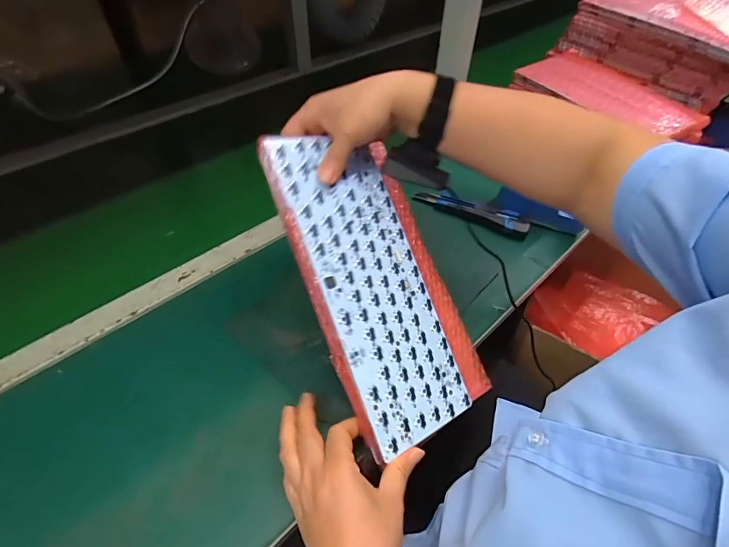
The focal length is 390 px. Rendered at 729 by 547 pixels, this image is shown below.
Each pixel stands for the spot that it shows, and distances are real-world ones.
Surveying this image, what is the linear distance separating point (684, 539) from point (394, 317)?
25.5cm

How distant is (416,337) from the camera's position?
1.296 ft

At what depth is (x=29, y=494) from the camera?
0.362 m

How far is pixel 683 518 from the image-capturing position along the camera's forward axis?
170mm

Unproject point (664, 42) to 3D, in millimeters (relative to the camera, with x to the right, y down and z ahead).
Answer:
(564, -435, 742)

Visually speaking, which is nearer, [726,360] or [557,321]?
[726,360]

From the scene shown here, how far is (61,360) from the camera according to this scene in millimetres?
433

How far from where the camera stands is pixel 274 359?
450 millimetres

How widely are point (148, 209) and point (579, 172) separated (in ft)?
2.318

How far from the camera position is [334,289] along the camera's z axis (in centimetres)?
36.2

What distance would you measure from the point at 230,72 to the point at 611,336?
1178 mm

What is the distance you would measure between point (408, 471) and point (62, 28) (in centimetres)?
187.3

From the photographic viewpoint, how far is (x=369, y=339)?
1.199 feet

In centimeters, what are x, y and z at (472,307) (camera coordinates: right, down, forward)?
(13.9, 4.3, 50.4)

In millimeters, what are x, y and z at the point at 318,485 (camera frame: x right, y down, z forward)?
(-35, 164, 305)

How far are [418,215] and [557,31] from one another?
3.705ft

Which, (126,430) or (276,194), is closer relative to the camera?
(276,194)

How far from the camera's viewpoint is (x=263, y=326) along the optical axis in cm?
47.0

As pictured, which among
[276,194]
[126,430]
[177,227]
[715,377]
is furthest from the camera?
[177,227]

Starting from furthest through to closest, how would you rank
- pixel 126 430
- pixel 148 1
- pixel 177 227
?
pixel 148 1 → pixel 177 227 → pixel 126 430

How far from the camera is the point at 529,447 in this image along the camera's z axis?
0.258m

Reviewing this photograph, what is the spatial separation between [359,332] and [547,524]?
201 millimetres

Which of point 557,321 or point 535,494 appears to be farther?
point 557,321
